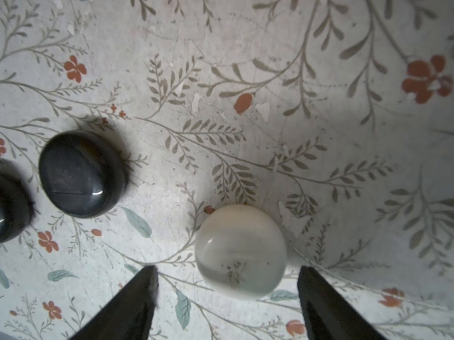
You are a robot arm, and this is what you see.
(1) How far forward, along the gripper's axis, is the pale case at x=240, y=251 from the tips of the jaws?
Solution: I'd say 0.6 cm.
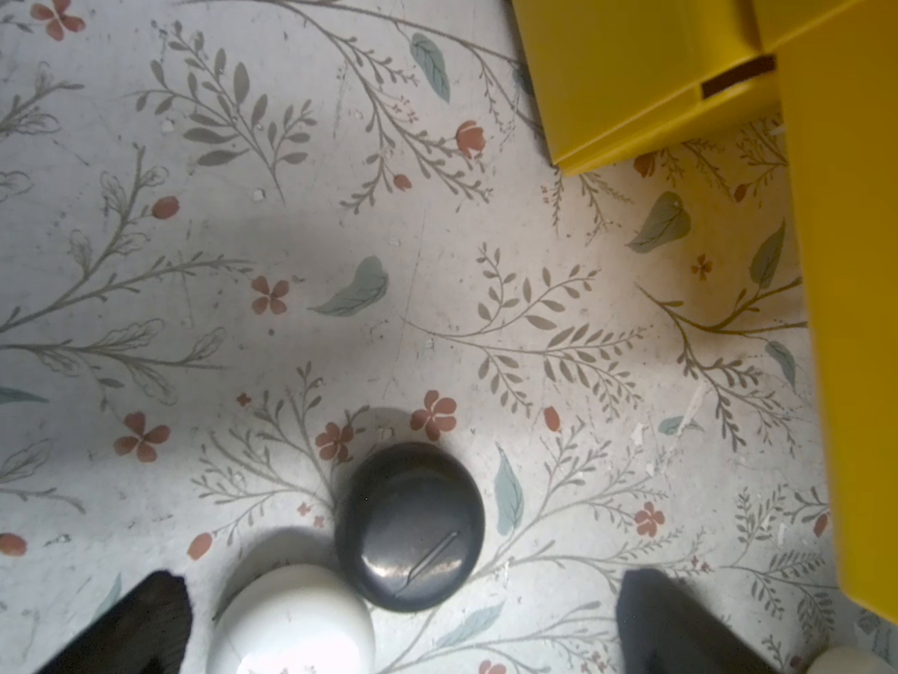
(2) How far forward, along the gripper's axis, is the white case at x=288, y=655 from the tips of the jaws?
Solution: I'd say 1.4 cm.
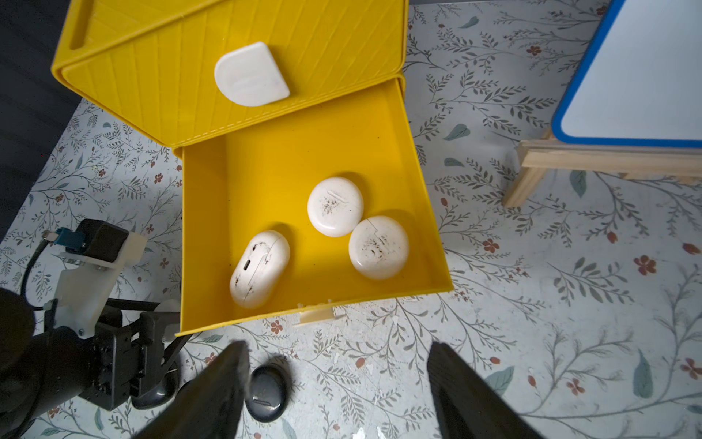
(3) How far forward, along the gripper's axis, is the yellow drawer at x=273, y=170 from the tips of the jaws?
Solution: I'd say 18.3 cm.
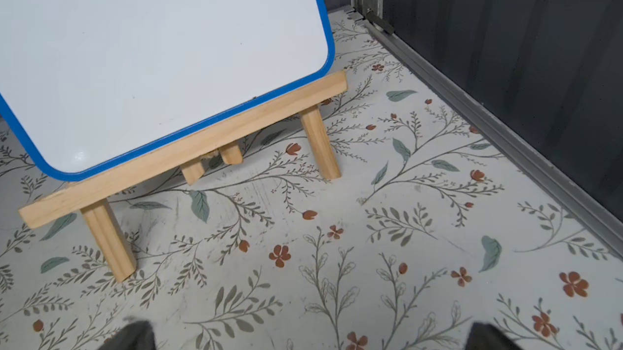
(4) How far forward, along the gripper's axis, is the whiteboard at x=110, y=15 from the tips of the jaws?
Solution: I'd say 14.3 cm.
